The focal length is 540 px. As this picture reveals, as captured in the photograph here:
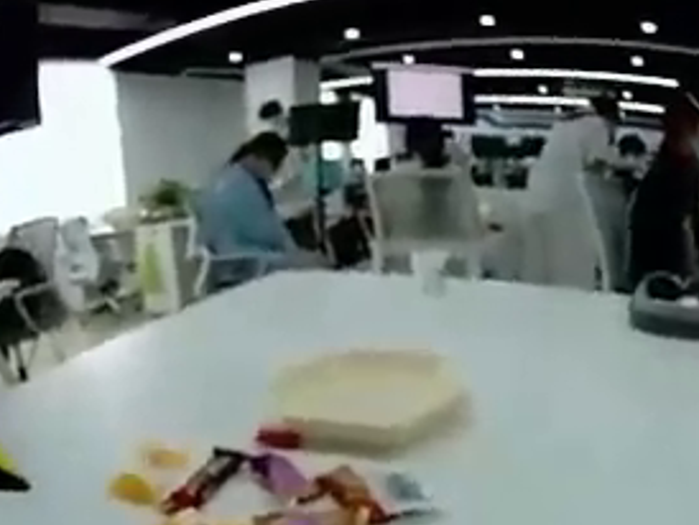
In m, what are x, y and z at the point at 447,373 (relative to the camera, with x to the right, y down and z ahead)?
(0.114, 0.126, 0.606)

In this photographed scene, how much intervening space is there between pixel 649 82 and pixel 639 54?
41.5cm

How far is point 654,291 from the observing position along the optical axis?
0.843m

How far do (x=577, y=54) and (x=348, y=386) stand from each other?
6249mm

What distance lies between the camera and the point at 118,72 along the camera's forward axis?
520.8cm

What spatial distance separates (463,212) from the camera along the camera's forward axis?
2328 millimetres

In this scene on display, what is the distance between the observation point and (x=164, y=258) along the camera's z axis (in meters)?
4.017

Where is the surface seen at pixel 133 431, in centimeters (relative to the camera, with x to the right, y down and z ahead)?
(-24.6, 18.1, 55.4)

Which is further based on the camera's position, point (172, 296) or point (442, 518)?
point (172, 296)

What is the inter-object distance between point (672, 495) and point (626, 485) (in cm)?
4.4

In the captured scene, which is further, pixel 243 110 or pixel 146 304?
pixel 243 110

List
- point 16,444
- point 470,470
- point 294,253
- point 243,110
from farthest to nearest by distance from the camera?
point 243,110 > point 294,253 > point 16,444 > point 470,470

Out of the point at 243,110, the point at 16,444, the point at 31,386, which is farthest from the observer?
the point at 243,110

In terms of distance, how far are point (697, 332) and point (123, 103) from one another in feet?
18.513

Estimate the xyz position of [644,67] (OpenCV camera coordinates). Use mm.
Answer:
(3344, -2540, 5446)

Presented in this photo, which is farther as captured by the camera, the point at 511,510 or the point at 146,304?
the point at 146,304

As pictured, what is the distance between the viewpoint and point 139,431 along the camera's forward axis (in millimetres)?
553

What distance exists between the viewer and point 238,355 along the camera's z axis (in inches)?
30.92

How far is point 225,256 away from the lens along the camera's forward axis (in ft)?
8.423

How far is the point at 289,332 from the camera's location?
34.81 inches

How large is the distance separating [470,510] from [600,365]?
390mm

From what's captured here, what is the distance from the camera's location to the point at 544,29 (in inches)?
202.82

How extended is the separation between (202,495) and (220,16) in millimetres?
4951
